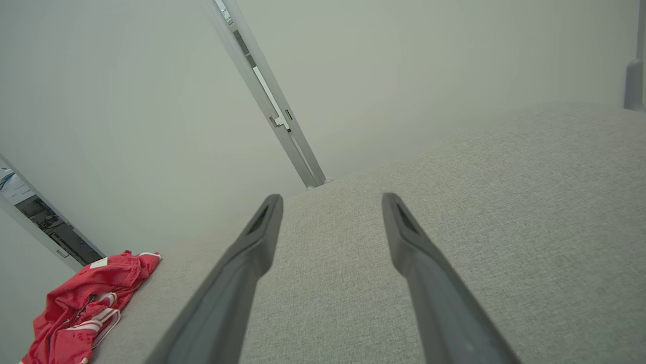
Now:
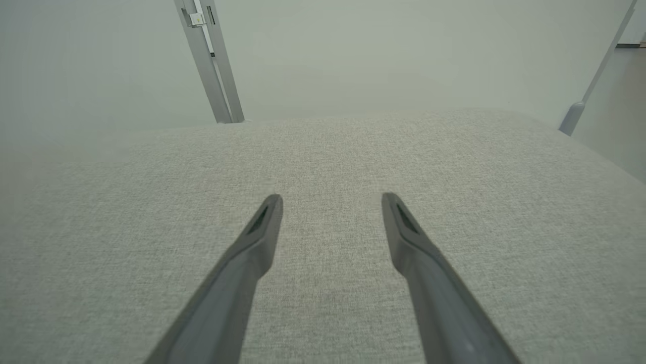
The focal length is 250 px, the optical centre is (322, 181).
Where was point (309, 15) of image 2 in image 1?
[355, 88]
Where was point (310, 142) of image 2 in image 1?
[390, 178]
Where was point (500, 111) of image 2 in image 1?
[538, 107]
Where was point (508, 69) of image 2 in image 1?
[544, 60]
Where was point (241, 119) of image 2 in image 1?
[323, 179]
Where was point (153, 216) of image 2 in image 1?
[312, 247]
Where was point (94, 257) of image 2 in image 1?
[291, 276]
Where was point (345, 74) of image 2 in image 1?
[396, 118]
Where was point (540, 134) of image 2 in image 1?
[576, 116]
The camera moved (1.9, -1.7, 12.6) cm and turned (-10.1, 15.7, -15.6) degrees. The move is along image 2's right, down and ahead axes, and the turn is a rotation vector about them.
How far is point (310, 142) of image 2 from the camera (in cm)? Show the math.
Match in image 1: (390, 178)
Lens distortion: small
Corrected for the turn = (390, 178) rotated by (10.1, -15.7, 15.6) degrees = (325, 143)
Parallax in x = 325 - 310 = 15 px
Pixels from centre = 325 - 322 = 3 px
Depth = (focal length × move right - pixels from centre × move ahead) / parallax = (250 × 1.9 - 3 × 12.6) / 15 = (475 - 37.8) / 15 = 437.2 / 15 = 29.1 cm
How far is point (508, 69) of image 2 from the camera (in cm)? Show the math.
Match in image 1: (544, 60)
Lens distortion: too large to triangulate
Depth ≈ 60.6 cm
